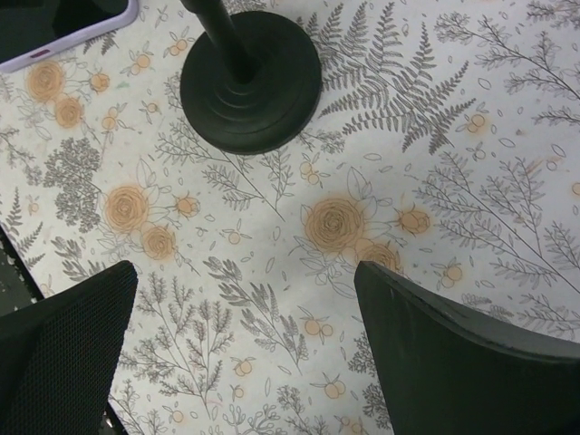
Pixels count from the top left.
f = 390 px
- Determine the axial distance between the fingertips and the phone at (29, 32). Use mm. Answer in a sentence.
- Measured along the approach axis, the fingertips are short of the phone at (29, 32) by 272 mm.
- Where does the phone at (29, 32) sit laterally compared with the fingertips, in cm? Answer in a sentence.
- For the fingers to line up with the phone at (29, 32), the hand should shift 19.6 cm to the left.
